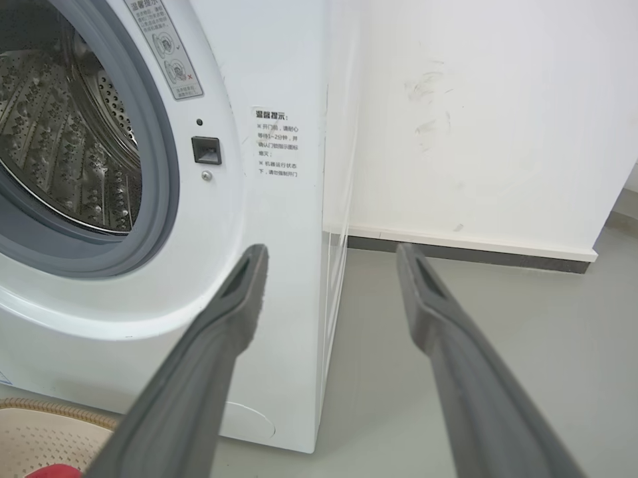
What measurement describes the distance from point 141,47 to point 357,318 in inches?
26.18

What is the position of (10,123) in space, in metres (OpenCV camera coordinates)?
(-0.518, -0.194, 0.537)

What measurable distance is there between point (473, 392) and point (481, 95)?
2.722ft

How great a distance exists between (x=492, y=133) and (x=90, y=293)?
84.8cm

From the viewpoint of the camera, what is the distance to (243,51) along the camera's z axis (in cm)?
20.7

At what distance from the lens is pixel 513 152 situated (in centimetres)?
77.8

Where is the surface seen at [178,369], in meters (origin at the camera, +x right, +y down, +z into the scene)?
(-0.029, 0.027, 0.068)

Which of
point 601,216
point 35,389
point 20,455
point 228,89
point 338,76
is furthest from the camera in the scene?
point 601,216

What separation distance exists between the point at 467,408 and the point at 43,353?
60.4cm

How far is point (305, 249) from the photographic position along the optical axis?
0.930 ft

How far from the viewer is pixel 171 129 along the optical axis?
0.27 metres

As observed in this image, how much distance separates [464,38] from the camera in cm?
67.9

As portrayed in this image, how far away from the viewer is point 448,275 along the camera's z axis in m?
0.90

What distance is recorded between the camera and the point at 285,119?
0.741ft

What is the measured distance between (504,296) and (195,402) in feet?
3.05

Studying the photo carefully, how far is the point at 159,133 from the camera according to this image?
0.27 meters

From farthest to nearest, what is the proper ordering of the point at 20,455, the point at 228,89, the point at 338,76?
the point at 20,455
the point at 338,76
the point at 228,89

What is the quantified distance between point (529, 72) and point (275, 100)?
0.73 m

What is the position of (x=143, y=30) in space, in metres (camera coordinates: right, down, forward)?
(-0.125, -0.149, 0.229)

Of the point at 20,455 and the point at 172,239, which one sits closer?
the point at 172,239

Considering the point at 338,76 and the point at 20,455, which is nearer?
the point at 338,76

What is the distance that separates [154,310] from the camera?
0.40m

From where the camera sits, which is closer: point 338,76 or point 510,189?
point 338,76
